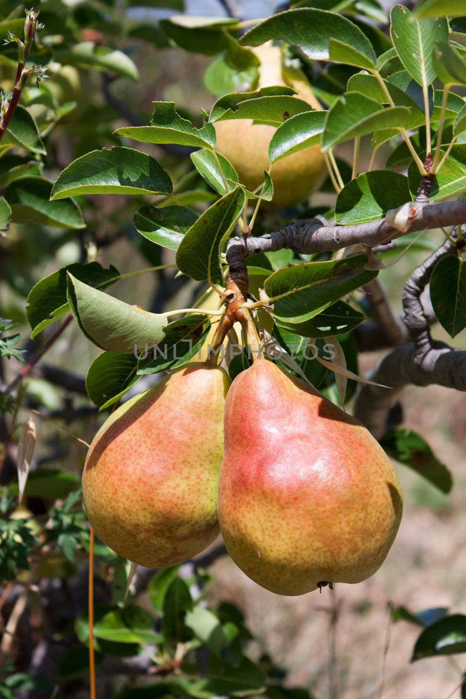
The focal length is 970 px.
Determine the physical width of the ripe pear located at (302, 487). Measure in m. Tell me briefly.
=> Somewhere near 0.074 metres.
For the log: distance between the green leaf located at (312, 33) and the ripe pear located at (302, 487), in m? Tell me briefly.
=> About 0.215 metres, straight-line.
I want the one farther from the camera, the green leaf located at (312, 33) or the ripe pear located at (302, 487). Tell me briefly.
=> The more distant is the green leaf.
